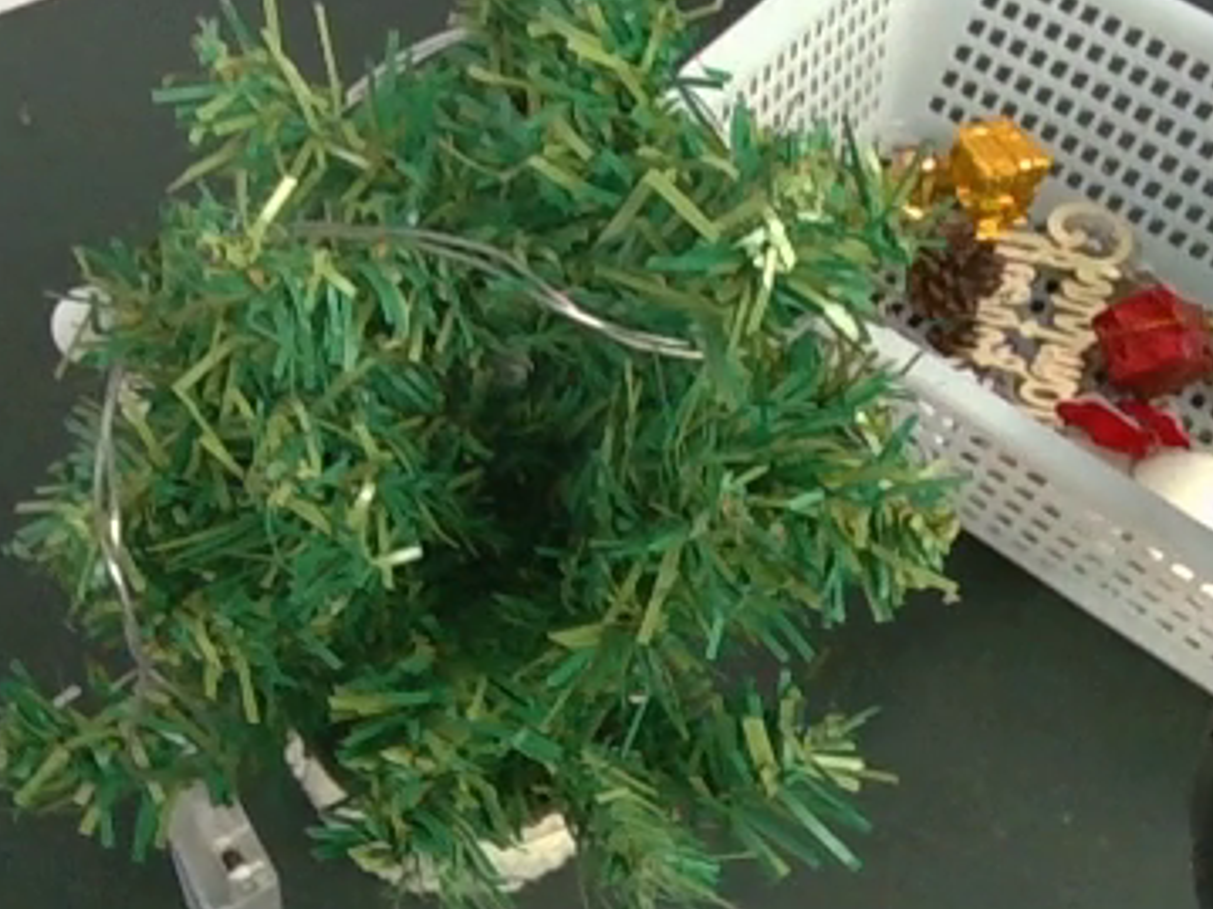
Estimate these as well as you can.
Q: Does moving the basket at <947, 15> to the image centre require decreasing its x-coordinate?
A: Yes.
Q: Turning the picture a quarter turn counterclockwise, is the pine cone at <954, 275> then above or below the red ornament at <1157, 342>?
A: Below.
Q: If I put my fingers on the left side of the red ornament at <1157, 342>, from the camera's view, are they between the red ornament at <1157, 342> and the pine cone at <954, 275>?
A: Yes.
